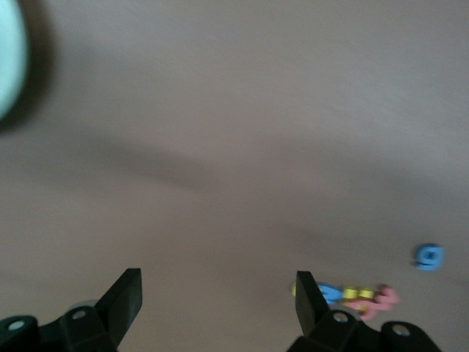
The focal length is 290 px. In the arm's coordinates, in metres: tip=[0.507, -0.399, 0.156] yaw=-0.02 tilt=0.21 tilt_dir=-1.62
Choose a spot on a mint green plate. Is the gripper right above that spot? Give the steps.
Mint green plate: pixel (13, 37)
Going straight down, the gripper lands at: (227, 191)
Gap right in the image ≈ -0.179 m
Gap up in the image ≈ 0.156 m
Image right, in the arm's axes = (cos(yaw), sin(yaw)) = (cos(-0.02), sin(-0.02)) = (1.000, -0.020)
Image up, in the arm's axes = (-sin(yaw), cos(yaw)) = (0.020, 1.000)
Move = gap right · image right + gap up · image up = -0.179 · (1.000, -0.020) + 0.156 · (0.020, 1.000) = (-0.176, 0.160) m
Goal = tip + move = (0.507, -0.399) + (-0.176, 0.160) = (0.331, -0.239) m
Length of the move = √((-0.176)² + 0.160²) = 0.238 m
Lined up (within 0.02 m)? 0.238 ≥ 0.02, so no
